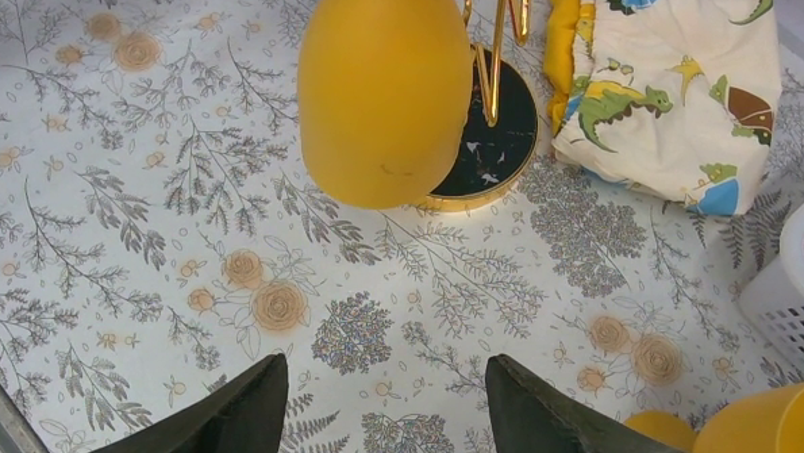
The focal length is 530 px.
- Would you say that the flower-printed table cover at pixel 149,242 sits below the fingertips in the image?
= no
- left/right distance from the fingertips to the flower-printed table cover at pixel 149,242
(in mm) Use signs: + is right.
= -183
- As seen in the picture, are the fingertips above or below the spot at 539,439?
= above
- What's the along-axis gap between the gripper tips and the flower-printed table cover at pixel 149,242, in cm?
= 20.6
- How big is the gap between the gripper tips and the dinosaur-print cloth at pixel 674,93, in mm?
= 387
